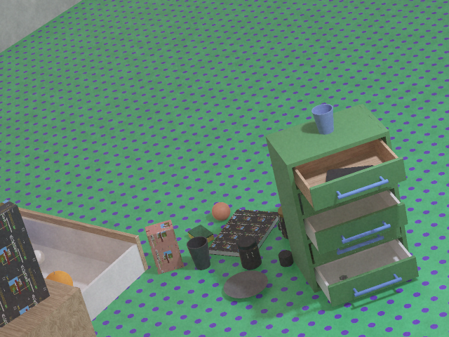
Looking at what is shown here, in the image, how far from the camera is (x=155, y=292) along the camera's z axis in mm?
3802

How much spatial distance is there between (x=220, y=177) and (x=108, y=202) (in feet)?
1.448

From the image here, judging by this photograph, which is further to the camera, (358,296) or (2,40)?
(2,40)

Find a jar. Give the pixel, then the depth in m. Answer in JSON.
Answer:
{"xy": [249, 253], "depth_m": 3.755}

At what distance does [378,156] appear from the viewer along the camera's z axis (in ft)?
11.444

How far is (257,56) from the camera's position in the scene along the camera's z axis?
17.181 ft

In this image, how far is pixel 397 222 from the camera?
346.0cm

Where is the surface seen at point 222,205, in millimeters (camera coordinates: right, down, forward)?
(-6, 131, 4063)

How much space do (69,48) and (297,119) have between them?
164.6 centimetres

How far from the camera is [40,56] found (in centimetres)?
580.1

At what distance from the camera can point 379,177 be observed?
10.853 ft

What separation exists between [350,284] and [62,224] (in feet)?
3.044

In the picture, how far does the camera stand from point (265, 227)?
396.2 cm

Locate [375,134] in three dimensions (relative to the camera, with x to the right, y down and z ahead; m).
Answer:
(0.453, -0.102, 3.424)

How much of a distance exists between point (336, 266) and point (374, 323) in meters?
0.313

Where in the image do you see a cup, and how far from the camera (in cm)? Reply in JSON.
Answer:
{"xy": [199, 252], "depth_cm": 380.9}

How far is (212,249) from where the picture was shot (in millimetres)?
3913

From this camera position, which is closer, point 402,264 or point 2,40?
point 402,264

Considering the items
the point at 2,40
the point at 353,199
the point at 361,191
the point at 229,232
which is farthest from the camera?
the point at 2,40
